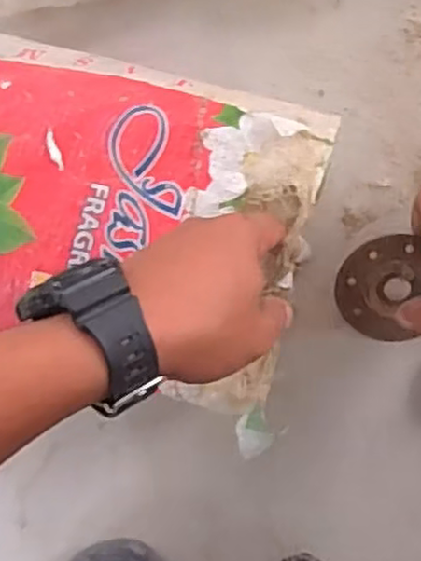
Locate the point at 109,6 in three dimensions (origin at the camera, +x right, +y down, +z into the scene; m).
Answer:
(-0.081, -0.219, 0.538)

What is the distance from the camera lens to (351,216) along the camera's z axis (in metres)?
0.543

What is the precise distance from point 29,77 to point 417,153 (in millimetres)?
298

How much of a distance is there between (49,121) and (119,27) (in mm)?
133

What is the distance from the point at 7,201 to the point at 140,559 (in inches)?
11.39

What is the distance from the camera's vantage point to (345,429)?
55.4cm

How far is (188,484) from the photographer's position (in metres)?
0.560

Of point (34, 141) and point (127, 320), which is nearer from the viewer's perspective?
point (127, 320)

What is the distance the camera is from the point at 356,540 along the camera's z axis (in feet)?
1.848

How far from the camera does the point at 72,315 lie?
29.0 cm

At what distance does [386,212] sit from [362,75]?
113mm

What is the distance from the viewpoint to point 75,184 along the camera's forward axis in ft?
1.438

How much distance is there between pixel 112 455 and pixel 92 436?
0.068ft

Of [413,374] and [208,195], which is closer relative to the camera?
[208,195]

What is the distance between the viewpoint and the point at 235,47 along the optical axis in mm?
535

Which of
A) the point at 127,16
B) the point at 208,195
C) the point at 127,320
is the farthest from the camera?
the point at 127,16

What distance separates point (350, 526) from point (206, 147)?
1.053ft

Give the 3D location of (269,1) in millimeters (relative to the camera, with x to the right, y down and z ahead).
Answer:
(47, -227, 539)

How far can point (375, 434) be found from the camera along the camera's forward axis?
0.555 meters

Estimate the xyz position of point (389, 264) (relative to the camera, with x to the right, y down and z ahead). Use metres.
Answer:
(0.132, -0.012, 0.511)

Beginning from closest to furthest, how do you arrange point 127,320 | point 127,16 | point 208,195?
1. point 127,320
2. point 208,195
3. point 127,16

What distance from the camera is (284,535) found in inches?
22.07
